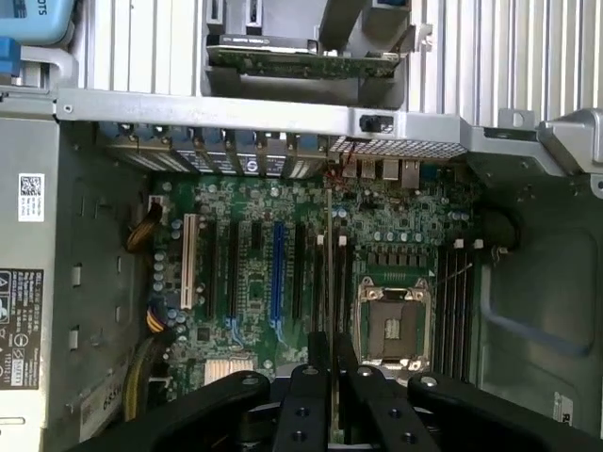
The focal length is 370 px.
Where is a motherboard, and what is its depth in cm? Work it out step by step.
Pixel: (250, 278)
Opposite edges: (152, 286), (435, 276)
Size in the image = sqrt((435 - 152)^2 + (286 - 276)^2) = 283 px
True size: about 27.2 cm
Depth = focal length * true size / size in the image = 370 * 27.2 / 283 = 35.6 cm
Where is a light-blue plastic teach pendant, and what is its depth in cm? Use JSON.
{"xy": [34, 23], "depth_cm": 32.1}
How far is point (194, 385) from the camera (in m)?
0.349
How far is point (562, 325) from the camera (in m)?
0.272
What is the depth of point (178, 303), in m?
0.341
